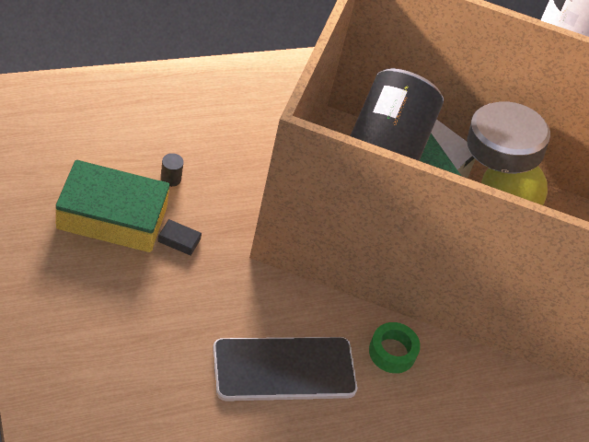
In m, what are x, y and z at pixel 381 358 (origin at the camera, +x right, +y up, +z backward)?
(0.088, -0.139, -1.136)

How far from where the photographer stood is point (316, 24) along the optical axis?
260.4cm

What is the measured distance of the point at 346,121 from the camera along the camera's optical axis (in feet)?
4.429

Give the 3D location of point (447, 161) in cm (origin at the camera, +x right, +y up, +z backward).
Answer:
(16.1, 6.2, -118.1)

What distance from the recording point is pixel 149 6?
8.371 feet

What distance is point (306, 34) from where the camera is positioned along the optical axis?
2.578 meters

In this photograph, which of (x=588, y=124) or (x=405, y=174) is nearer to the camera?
(x=405, y=174)

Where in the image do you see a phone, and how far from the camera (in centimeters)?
(283, 368), 112.1 centimeters

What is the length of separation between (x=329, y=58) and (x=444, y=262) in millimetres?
252

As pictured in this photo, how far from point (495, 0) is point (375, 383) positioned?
1.817 m

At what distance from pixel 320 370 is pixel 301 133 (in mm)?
247

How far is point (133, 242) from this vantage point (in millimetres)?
1181

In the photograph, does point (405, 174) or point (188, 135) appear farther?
point (188, 135)

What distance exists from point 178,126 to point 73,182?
173 millimetres

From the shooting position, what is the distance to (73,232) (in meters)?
1.188

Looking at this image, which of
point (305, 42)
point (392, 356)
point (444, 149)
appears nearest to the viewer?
point (392, 356)

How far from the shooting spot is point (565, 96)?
123.3 cm

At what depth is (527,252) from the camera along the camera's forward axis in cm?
106.1
